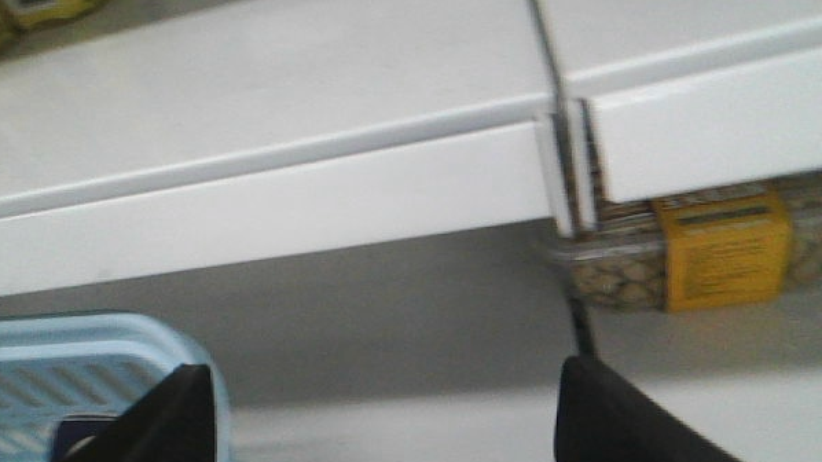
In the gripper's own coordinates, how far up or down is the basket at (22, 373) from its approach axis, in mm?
down: 91 mm

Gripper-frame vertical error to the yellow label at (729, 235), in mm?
down: 77 mm

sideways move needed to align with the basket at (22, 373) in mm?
left: 154 mm

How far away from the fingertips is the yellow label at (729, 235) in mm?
about 365 mm

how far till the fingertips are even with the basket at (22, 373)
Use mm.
about 159 mm

